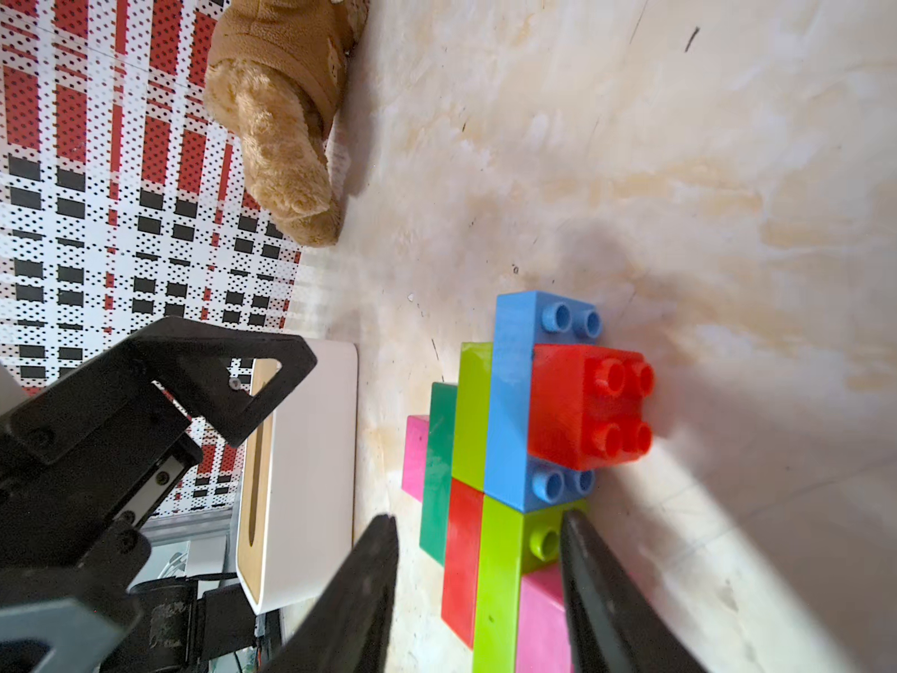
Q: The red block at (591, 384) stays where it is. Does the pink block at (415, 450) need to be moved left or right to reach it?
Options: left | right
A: right
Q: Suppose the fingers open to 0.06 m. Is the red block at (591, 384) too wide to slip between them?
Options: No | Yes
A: No
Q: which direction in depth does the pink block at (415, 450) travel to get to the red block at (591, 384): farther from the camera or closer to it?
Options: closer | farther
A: closer
